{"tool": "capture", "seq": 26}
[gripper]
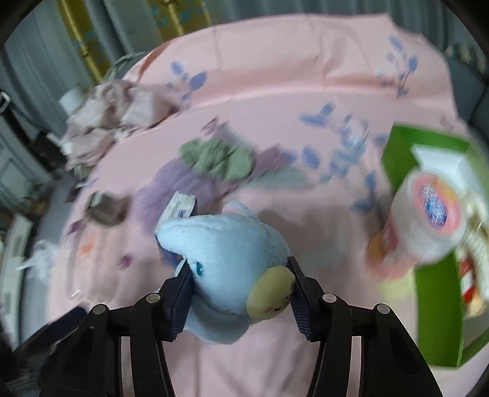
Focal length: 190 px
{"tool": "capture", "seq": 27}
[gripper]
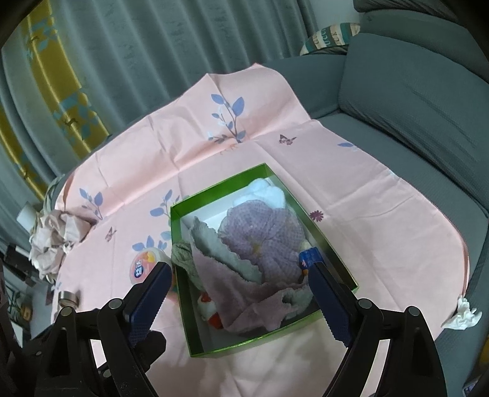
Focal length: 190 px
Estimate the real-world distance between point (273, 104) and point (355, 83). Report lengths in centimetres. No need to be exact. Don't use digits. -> thirty-two centimetres
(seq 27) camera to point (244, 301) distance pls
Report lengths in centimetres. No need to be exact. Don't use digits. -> twenty centimetres
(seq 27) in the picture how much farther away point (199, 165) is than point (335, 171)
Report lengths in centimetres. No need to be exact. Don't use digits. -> sixteen centimetres
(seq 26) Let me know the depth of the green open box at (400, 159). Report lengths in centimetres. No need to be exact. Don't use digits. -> seventeen centimetres
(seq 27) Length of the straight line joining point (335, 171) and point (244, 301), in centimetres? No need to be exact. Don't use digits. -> thirty-five centimetres
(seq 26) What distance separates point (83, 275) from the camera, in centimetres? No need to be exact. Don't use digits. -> twenty-three centimetres
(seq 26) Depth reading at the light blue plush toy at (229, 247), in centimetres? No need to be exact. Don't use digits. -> nine centimetres
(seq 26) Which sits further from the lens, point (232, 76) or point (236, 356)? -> point (232, 76)
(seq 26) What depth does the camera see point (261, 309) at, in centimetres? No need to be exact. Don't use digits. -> eight centimetres
